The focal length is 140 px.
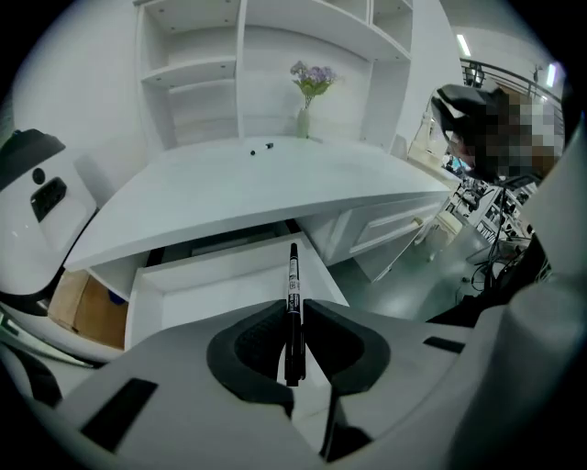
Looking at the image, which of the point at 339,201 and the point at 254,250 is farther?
the point at 254,250

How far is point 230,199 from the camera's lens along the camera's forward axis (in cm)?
14.3

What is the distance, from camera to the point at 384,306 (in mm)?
790

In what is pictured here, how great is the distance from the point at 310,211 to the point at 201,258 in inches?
7.72

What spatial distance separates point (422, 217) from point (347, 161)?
1.059 ft

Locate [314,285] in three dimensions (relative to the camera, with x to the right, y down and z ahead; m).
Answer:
(0.031, 0.079, 0.201)

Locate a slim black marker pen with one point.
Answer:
[293,272]

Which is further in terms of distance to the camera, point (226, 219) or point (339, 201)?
point (339, 201)

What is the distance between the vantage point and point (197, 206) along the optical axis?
0.435 ft

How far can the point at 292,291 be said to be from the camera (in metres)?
0.113

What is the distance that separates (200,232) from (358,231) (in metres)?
0.230

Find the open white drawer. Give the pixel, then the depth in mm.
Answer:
(201, 285), 177 mm

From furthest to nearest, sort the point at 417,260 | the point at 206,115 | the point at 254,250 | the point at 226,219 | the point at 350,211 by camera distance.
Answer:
1. the point at 417,260
2. the point at 206,115
3. the point at 254,250
4. the point at 350,211
5. the point at 226,219

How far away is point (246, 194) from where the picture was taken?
15.3 centimetres

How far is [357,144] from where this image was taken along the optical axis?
57.2 cm

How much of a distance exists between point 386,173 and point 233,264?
1.251 ft

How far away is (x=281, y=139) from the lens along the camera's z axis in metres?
0.464

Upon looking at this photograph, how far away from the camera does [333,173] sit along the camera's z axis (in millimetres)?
220

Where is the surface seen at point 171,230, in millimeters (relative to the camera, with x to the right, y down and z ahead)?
(-113, -2, 103)
